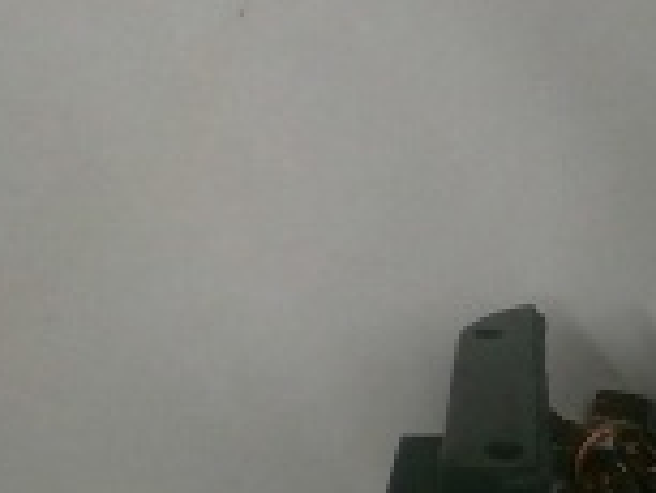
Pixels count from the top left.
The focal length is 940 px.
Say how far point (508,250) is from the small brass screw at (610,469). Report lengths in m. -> It comes to 0.033 m.
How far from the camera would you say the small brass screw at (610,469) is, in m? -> Estimated at 0.086 m.
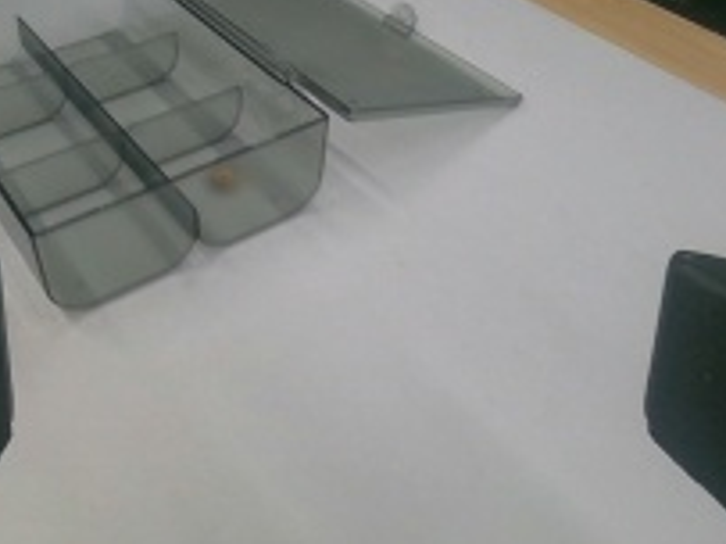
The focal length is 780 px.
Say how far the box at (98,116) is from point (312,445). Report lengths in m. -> It comes to 0.180 m.
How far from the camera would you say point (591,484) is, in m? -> Estimated at 0.258 m.
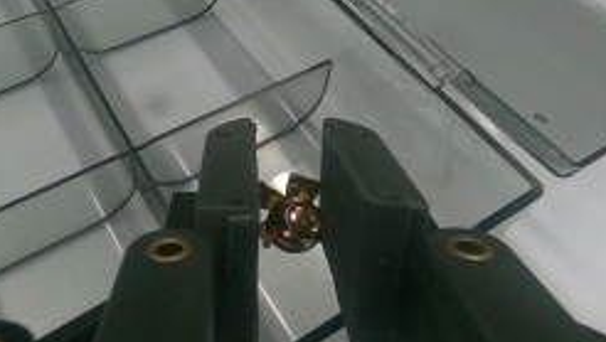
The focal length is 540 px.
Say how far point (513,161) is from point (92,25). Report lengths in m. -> It comes to 0.127 m.
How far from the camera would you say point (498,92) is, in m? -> Estimated at 0.186 m.
